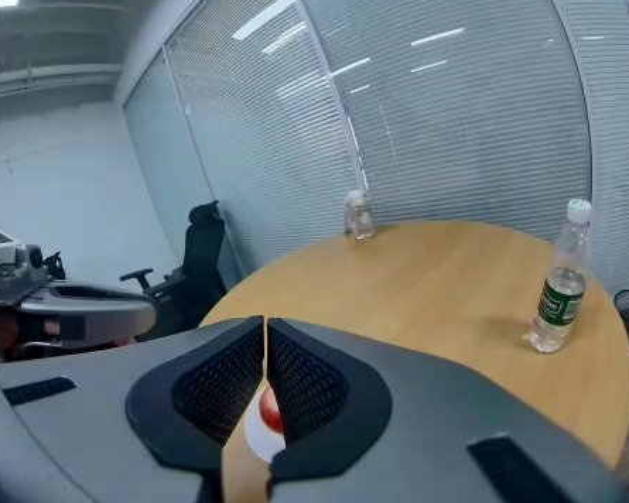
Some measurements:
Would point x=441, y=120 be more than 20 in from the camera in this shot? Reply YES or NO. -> YES.
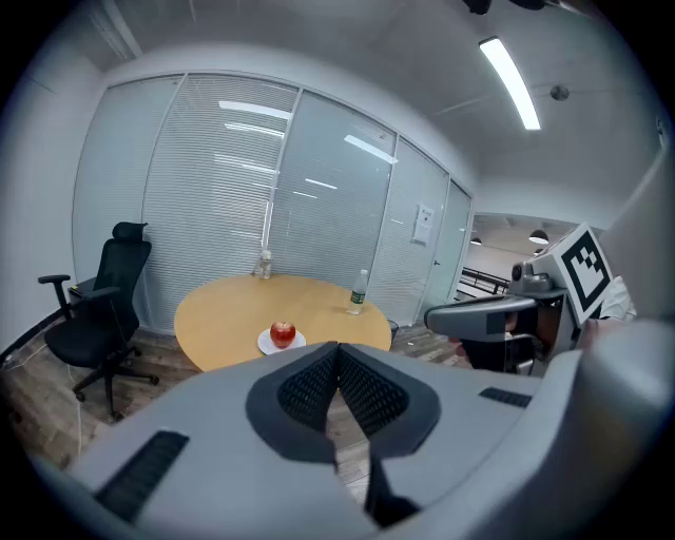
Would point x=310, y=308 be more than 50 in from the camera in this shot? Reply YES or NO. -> NO.
